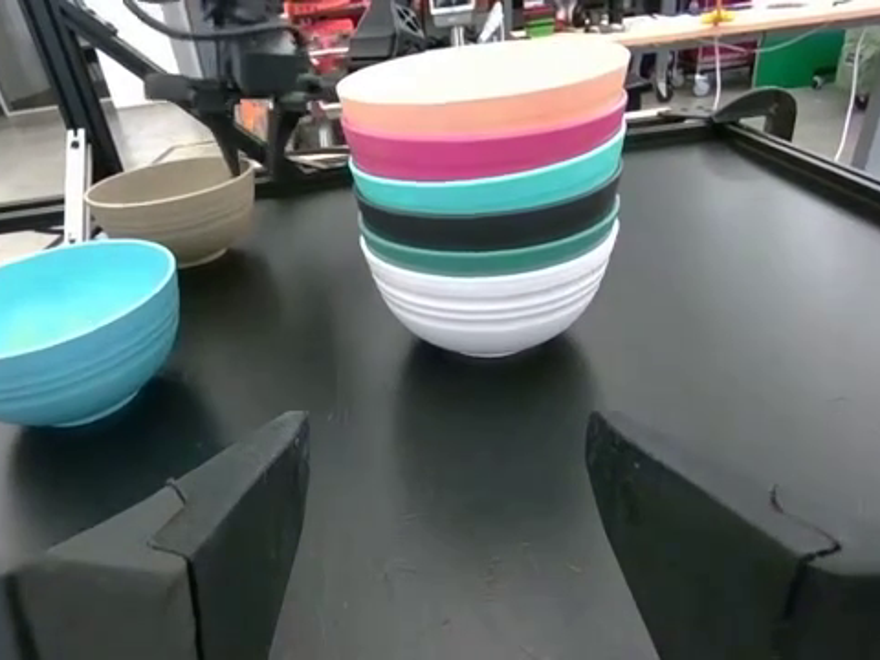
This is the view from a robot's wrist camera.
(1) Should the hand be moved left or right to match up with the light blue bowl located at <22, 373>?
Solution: From what I can see, left.
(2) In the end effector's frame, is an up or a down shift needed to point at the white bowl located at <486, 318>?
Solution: In the end effector's frame, the vertical direction toward the white bowl located at <486, 318> is down.
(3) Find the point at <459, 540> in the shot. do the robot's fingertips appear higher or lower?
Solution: The robot's fingertips are higher in the shot.
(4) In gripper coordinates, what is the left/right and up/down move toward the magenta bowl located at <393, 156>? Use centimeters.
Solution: To line the gripper up with the magenta bowl located at <393, 156> in its own frame, it should move 1.0 cm left and 3.5 cm up.
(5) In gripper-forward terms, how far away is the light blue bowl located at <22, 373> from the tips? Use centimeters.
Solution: Approximately 17.1 cm.
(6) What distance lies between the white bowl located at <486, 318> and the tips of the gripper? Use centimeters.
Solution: Distance is 19.9 cm.
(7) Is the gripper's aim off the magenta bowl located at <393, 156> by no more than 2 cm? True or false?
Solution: False.
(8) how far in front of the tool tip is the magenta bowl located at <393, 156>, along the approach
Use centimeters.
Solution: The magenta bowl located at <393, 156> is 18.7 cm ahead.
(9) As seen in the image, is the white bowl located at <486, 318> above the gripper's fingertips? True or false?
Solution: True.
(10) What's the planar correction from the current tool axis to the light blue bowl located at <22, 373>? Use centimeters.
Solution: To line the gripper up with the light blue bowl located at <22, 373> in its own frame, it should move 19.5 cm left and 6.7 cm down.
